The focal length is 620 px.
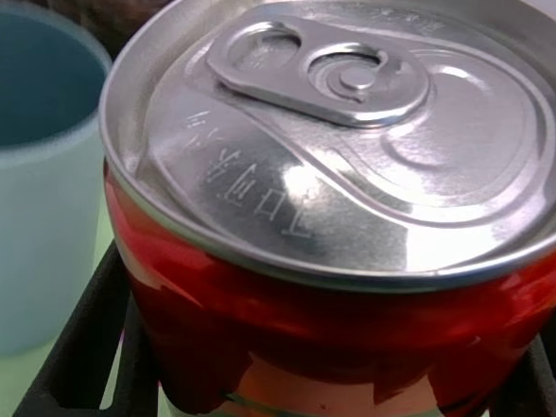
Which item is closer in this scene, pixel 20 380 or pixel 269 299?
pixel 269 299

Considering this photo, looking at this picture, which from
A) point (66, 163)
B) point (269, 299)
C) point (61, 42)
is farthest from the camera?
point (61, 42)

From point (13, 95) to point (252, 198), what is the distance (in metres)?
0.152

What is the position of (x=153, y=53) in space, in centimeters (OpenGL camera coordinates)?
(-2.0, 2.4, -9.7)

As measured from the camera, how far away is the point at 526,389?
0.293 ft

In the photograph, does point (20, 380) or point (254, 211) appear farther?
point (20, 380)

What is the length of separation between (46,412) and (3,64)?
14.5 cm

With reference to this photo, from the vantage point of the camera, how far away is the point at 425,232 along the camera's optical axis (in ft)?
0.236

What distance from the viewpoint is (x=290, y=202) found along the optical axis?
7.5 cm

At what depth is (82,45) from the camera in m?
0.184

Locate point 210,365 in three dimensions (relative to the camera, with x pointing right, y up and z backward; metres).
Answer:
(-0.009, -0.022, -0.083)

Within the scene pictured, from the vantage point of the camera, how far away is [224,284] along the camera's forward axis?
0.236ft

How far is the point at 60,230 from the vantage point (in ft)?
0.580

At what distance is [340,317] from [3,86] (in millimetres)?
167

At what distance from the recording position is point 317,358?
0.074 metres

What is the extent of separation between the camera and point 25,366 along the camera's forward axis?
0.723 ft

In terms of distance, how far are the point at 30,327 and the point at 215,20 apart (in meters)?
0.148
